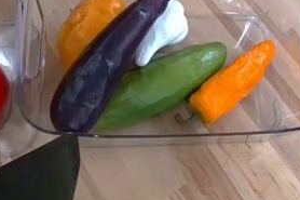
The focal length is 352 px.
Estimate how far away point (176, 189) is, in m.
0.344
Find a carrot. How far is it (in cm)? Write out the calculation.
Location: (236, 82)
Opposite edges: (226, 67), (249, 93)
Apparent size = sqrt((249 - 226)**2 + (93 - 67)**2) = 35 px
True size ~ 3.7 cm
Distance from the camera = focal length * true size / apparent size = 352 * 3.7 / 35 = 37.2 cm
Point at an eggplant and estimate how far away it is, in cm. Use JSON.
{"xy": [107, 60], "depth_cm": 29.3}
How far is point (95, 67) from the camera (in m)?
0.290
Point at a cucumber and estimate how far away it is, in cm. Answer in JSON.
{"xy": [166, 82], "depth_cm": 33.4}
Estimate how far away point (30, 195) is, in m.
0.076
